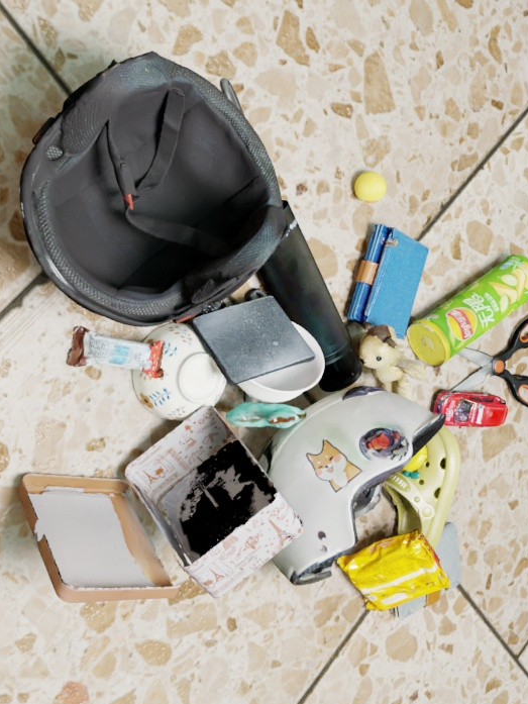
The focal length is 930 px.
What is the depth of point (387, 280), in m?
1.205
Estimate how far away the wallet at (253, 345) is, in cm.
105.9
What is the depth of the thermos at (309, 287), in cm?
114.1
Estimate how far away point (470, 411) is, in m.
1.308
